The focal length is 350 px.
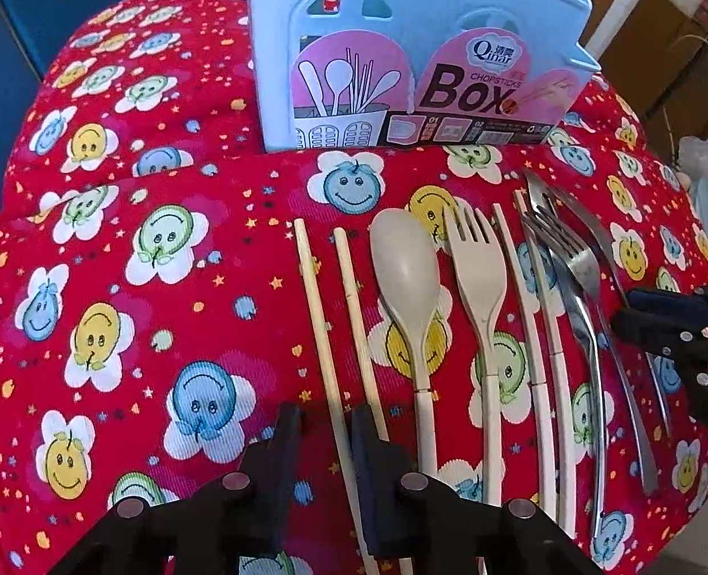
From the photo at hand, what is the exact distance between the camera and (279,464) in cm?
8.4

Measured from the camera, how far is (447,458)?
0.395ft

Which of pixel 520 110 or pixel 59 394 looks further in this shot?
pixel 520 110

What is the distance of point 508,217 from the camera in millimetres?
164

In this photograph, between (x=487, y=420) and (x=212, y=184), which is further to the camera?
(x=212, y=184)

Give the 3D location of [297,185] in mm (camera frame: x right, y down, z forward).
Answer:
(-25, -47, 153)

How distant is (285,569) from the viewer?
0.098 m

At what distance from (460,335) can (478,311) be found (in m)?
0.012

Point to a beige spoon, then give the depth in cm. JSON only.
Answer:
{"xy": [408, 282], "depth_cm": 13.8}

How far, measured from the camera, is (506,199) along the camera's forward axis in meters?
0.168

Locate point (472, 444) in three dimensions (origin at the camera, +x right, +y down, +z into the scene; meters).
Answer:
(0.048, 0.061, 0.123)

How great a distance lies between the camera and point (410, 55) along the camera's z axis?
12.0cm

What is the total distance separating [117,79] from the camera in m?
0.172

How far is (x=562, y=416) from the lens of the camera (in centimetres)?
12.7

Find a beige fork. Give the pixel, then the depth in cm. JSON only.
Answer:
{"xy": [478, 276], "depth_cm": 14.1}

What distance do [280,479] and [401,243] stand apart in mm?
101

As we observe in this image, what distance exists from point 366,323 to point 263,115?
0.358 feet

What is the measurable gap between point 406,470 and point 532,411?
0.265 feet

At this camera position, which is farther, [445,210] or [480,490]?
[445,210]

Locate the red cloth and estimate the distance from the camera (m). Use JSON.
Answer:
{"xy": [111, 287], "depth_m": 0.126}
